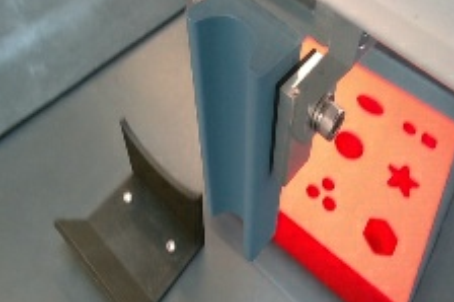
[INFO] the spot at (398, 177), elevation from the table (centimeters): 4.9
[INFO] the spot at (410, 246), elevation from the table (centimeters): 4.9
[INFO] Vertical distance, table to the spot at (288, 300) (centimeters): 0.0
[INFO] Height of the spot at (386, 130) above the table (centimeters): 4.9
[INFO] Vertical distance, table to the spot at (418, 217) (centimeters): 5.0
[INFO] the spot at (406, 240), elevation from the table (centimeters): 5.0
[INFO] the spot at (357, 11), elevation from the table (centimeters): 28.7
